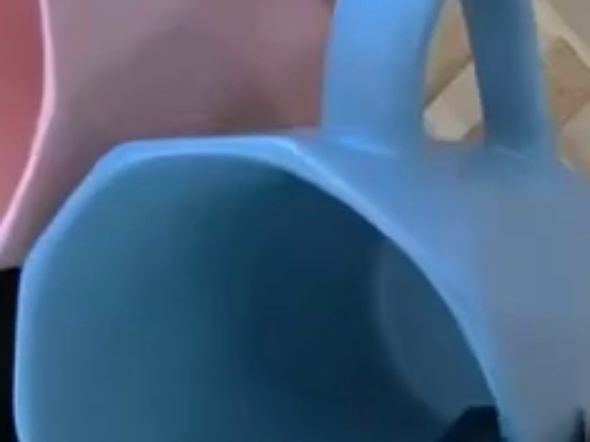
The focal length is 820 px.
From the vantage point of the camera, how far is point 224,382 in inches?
5.73

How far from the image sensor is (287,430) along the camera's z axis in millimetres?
150

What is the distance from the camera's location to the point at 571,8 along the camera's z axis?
0.34 m

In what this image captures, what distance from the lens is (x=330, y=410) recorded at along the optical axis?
0.15 m
